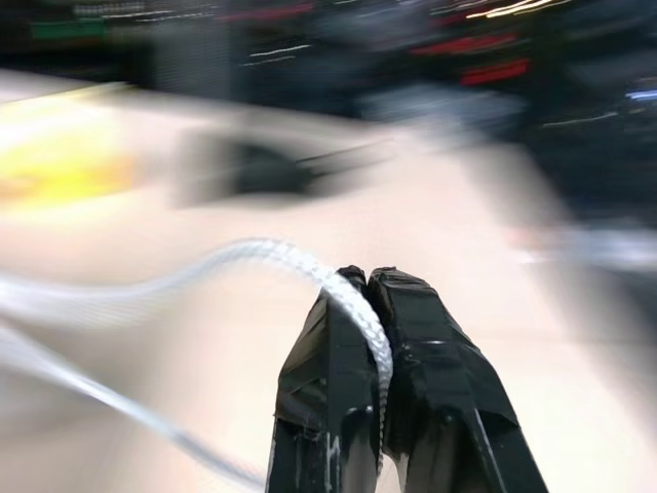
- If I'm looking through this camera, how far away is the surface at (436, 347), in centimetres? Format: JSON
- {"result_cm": 6.4}
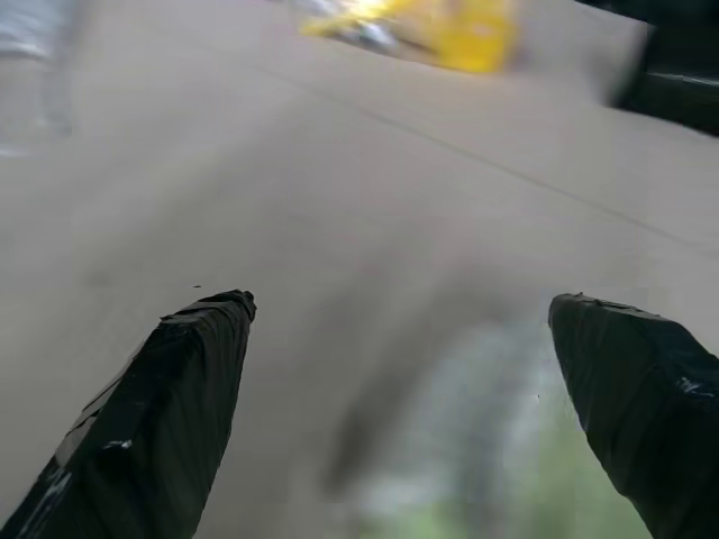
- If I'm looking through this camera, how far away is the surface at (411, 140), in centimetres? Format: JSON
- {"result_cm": 30.1}
